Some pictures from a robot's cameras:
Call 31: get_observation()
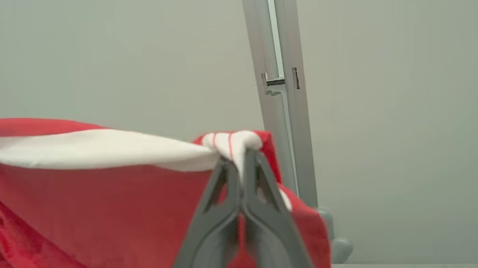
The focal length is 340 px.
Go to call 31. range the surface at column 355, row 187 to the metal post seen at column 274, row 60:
26 centimetres
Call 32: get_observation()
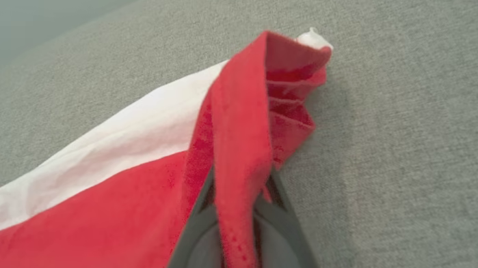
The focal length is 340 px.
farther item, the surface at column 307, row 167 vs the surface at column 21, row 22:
the surface at column 21, row 22
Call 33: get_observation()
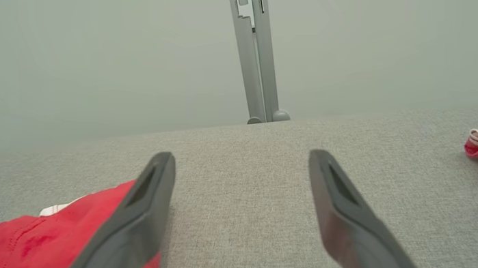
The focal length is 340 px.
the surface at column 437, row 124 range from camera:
40 centimetres
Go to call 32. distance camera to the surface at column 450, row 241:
12 centimetres
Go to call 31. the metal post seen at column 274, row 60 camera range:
54 centimetres
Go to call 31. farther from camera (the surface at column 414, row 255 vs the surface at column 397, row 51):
the surface at column 414, row 255
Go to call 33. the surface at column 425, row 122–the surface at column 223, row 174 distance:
25 centimetres
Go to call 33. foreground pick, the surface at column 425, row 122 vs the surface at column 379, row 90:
the surface at column 425, row 122
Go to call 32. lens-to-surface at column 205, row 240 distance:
7 centimetres
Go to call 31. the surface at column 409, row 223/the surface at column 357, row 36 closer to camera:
the surface at column 357, row 36
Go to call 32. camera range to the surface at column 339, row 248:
13 centimetres
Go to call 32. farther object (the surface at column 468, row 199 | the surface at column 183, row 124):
the surface at column 183, row 124
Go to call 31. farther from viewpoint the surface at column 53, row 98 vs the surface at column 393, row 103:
the surface at column 53, row 98
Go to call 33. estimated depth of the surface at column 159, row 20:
72 centimetres
